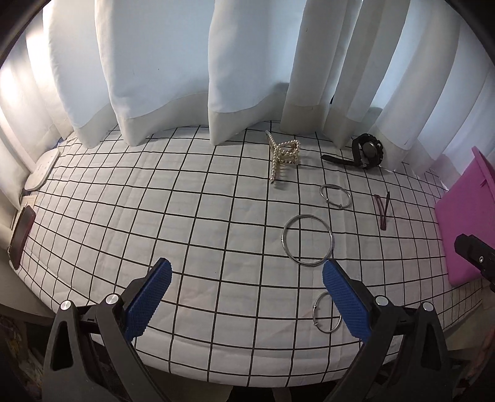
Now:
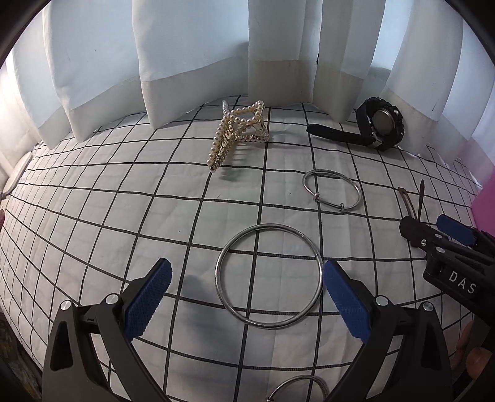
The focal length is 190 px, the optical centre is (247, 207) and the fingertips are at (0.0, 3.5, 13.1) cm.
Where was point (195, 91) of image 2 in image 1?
[246, 120]
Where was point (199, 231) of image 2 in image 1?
[269, 218]
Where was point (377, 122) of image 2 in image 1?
[365, 149]
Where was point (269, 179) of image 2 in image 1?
[301, 189]
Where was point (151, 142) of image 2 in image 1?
[216, 156]
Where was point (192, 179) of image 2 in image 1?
[257, 187]
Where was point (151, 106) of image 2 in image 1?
[215, 129]
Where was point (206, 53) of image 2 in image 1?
[259, 94]
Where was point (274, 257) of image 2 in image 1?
[309, 231]
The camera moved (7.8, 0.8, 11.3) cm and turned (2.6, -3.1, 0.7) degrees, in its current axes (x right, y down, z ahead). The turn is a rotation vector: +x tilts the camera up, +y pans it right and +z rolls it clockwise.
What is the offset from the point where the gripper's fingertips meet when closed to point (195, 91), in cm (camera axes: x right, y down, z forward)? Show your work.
Same point in image 1: (246, 120)
Lens distortion: too large to triangulate
Estimated depth ≈ 20.1 cm
Right of the camera ≈ -6.6 cm
Down from the camera ≈ -14.6 cm
Offset = (right, down, depth) − fingertips = (-6.6, -14.6, 20.1) − (0.0, 3.5, 13.1) = (-6.6, -18.1, 7.0) cm
If I closed now, would that point be between the fingertips? no
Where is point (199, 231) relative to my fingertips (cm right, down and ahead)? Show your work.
Same point in image 1: (269, 218)
Lens distortion: small
Corrected for the turn = (269, 218) rotated by (-2.6, 3.1, -0.7) degrees = (280, 226)
Parallax in x = 280 − 199 = 81 px
Pixels from centre = 280 − 247 = 33 px
Depth = (focal length × move right − pixels from centre × move ahead) / parallax = (190 × 7.8 − 33 × 11.3) / 81 = (1482 − 372.9) / 81 = 1109.1 / 81 = 13.7 cm
Right of the camera ≈ -3.6 cm
Down from the camera ≈ 1.8 cm
Offset = (right, down, depth) − fingertips = (-3.6, 1.8, 13.7) − (0.0, 3.5, 13.1) = (-3.6, -1.7, 0.6) cm
If I closed now, would that point be between the fingertips? maybe
